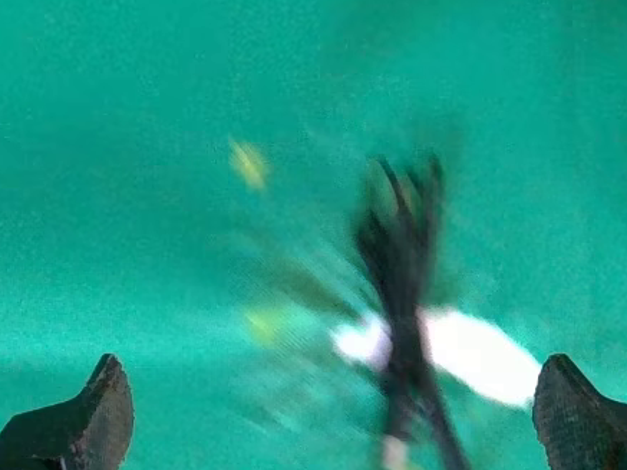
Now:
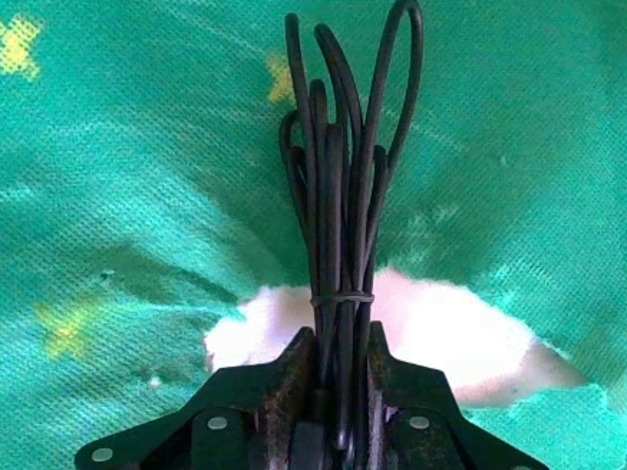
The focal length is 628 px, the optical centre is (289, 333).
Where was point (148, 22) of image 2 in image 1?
[318, 148]
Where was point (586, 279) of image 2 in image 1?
[566, 328]
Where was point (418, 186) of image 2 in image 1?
[467, 260]
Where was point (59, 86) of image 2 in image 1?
[264, 179]
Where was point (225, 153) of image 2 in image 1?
[356, 228]
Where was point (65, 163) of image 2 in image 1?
[263, 223]
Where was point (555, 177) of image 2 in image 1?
[550, 263]
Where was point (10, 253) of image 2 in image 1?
[226, 273]
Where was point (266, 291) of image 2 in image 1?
[373, 313]
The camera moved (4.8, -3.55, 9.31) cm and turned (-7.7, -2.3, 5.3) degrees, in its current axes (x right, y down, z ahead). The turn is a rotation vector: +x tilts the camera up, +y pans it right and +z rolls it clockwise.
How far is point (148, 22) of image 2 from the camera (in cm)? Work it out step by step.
In image 1: (318, 148)
Lens distortion: small
Corrected for the turn = (318, 148) rotated by (7.7, 2.3, -5.3) degrees = (323, 48)
Parallax in x = 323 - 148 = 175 px
Pixels from centre = 323 - 289 = 34 px
Depth = (focal length · move right - pixels from centre · move ahead) / parallax = (628 · 4.8 - 34 · 9.31) / 175 = (3014.4 - 316.54) / 175 = 2697.86 / 175 = 15.4 cm
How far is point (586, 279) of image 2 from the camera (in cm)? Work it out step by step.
In image 1: (566, 328)
Lens distortion: small
Corrected for the turn = (566, 328) rotated by (7.7, 2.3, -5.3) degrees = (595, 214)
Parallax in y = 214 - 279 = -65 px
Pixels from centre = 214 - 333 = -119 px
Depth = (focal length · move down - pixels from centre · move ahead) / parallax = (628 · (-3.55) - (-119) · 9.31) / (-65) = (-2229.4 - (-1107.89)) / (-65) = -1121.51 / (-65) = 17.3 cm
